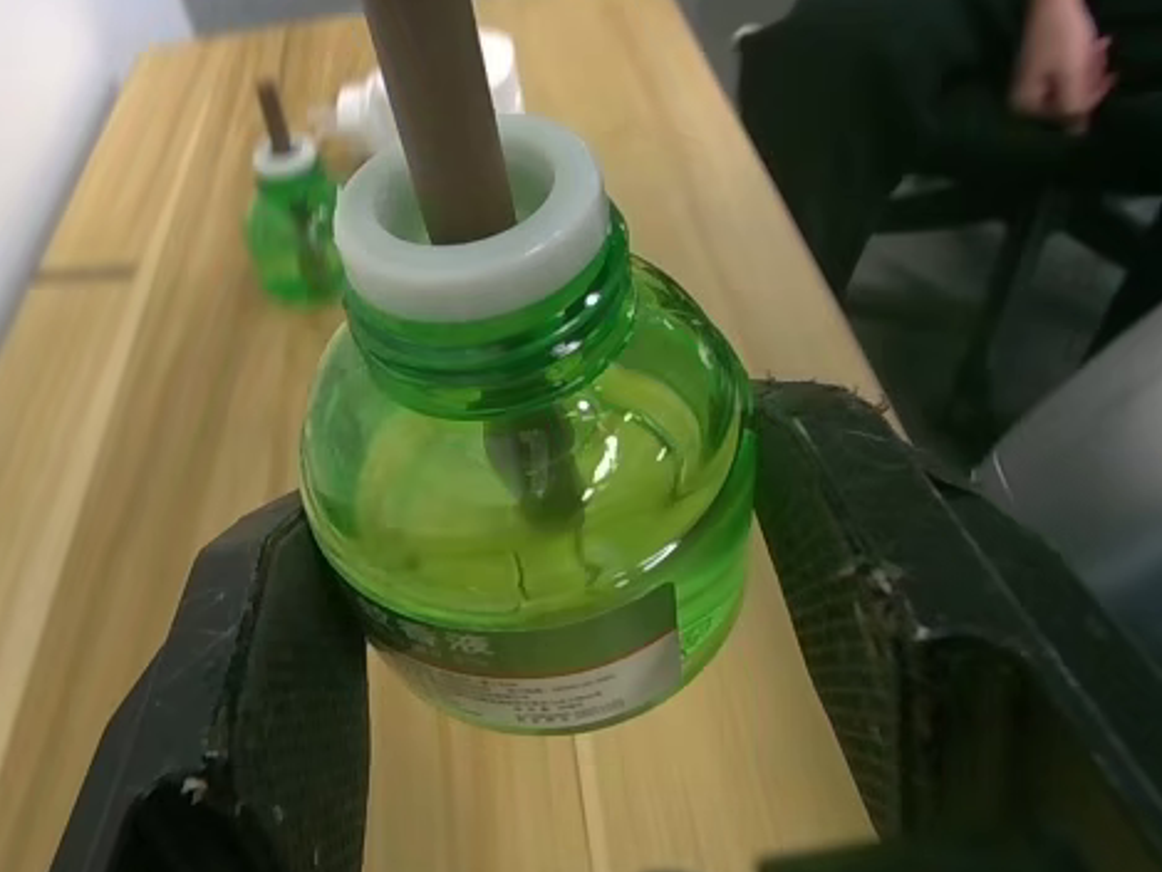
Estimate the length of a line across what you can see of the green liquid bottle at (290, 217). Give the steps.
Real span ≈ 5.4 cm
Endpoints: (287, 153), (296, 301)
Apparent span = √((296 - 287)² + (301 - 153)²) = 148 px
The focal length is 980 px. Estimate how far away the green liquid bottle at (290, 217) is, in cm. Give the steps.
Depth = focal length × real span / apparent span = 980 × 5.4 / 148 = 35.8 cm
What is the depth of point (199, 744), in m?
0.064
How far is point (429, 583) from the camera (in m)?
0.082
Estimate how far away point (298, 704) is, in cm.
7.5
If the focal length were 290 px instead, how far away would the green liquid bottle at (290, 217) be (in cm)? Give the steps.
Depth = focal length × real span / apparent span = 290 × 5.4 / 148 = 10.6 cm
